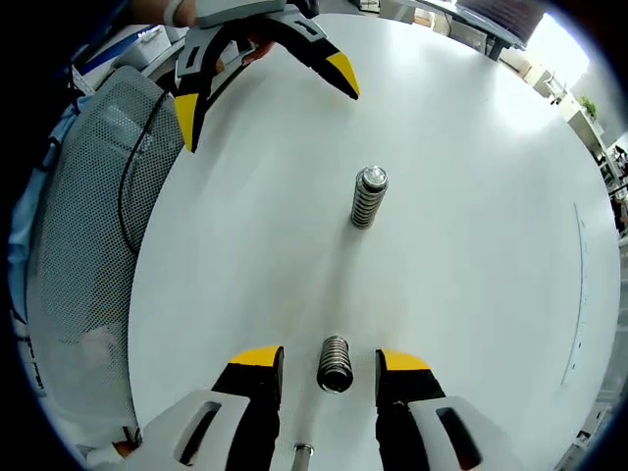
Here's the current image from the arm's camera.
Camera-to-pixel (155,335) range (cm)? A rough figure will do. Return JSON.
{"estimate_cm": 14}
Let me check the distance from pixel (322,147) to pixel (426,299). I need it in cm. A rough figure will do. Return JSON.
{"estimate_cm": 15}
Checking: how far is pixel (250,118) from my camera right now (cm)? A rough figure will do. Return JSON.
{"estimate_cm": 17}
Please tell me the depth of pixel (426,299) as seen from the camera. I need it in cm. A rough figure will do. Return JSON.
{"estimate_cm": 13}
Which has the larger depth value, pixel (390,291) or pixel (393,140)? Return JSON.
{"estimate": "pixel (393,140)"}
